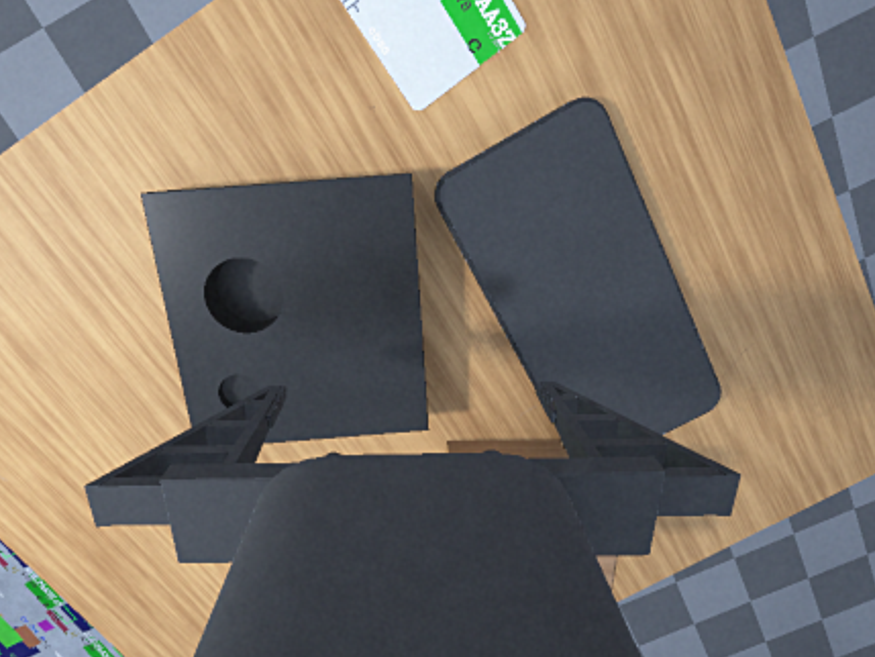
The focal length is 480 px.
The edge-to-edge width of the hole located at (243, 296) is 3.2 cm.
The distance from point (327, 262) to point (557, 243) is 9.7 cm.
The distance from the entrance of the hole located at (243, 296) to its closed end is 1.5 cm.
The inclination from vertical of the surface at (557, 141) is 90°.
